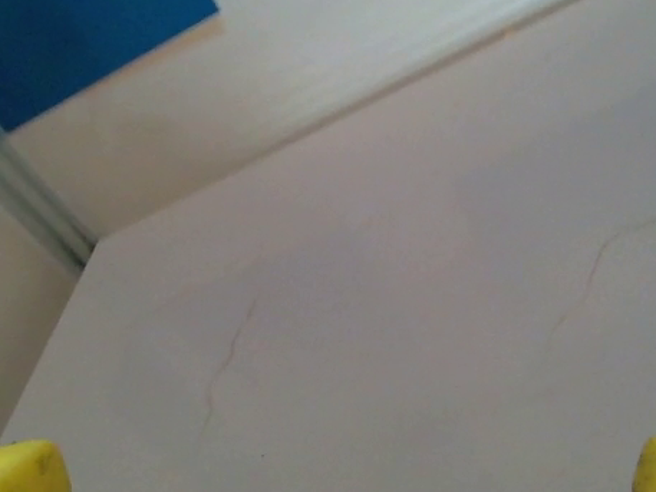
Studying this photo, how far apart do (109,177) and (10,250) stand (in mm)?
117

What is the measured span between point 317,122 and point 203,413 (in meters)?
0.334

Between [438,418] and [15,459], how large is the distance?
0.182 meters

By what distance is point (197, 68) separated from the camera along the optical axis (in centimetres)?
52.8

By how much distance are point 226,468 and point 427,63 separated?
0.407m

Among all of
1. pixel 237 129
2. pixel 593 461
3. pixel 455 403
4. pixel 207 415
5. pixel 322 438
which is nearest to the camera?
pixel 593 461

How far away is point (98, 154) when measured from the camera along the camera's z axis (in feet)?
1.877

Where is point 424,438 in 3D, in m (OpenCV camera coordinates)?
(0.040, 0.079, 0.230)

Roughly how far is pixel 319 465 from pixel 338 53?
0.391 m

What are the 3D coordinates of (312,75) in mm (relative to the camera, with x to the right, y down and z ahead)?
(-15, -161, 536)

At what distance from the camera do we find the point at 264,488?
250 mm

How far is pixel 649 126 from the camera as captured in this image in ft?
1.021

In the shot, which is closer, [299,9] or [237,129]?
[299,9]

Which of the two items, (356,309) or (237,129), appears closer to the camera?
(356,309)

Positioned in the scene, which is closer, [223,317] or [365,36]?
[223,317]

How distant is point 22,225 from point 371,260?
40.5cm

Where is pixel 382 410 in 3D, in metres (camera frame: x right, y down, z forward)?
(0.025, 0.074, 0.251)

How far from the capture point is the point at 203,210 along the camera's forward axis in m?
0.523

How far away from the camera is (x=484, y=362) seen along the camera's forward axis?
0.802 feet

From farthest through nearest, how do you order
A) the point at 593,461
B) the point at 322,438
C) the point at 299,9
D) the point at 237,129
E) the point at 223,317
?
1. the point at 237,129
2. the point at 299,9
3. the point at 223,317
4. the point at 322,438
5. the point at 593,461

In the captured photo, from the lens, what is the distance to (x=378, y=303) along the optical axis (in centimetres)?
30.8

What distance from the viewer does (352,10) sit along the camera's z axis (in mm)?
505

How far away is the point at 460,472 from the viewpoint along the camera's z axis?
0.211 metres
